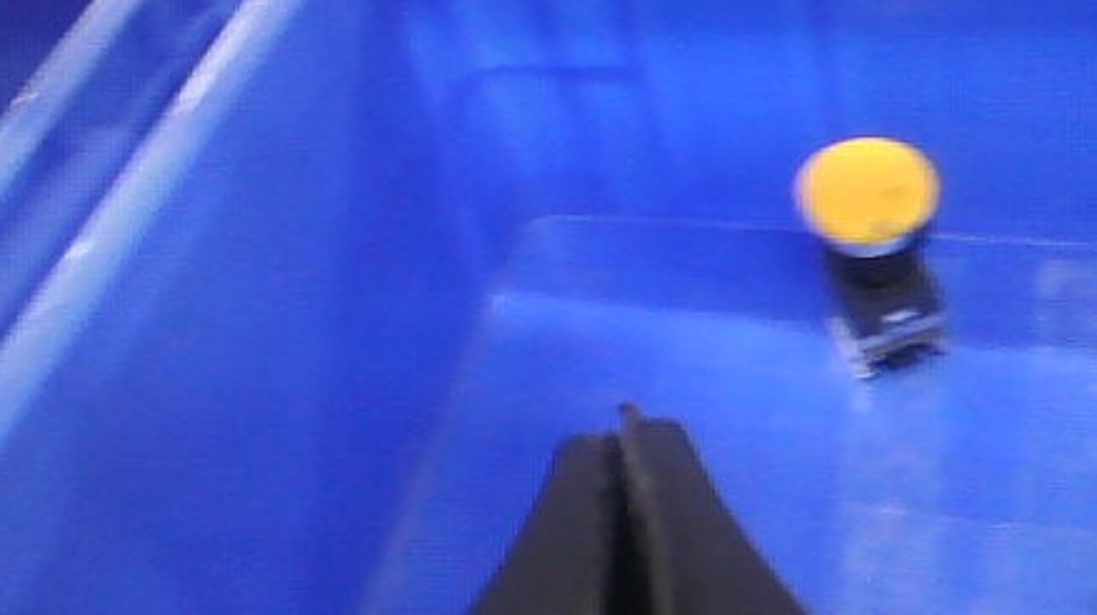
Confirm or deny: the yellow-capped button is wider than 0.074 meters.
No

